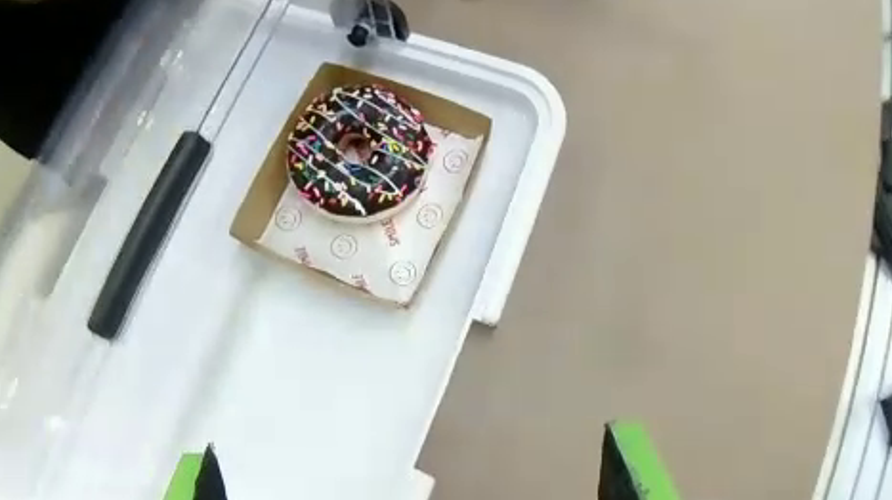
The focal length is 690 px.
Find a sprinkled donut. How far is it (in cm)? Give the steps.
Location: (365, 123)
Edges: (289, 152), (430, 152)
Size in the image = 430 − 289 = 141 px
Real size ≈ 9.2 cm
Distance from the camera = focal length × real size ÷ size in the image = 690 × 9.2 ÷ 141 = 45.0 cm
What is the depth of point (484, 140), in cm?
44.9
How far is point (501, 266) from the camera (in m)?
0.428
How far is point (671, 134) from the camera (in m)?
0.475
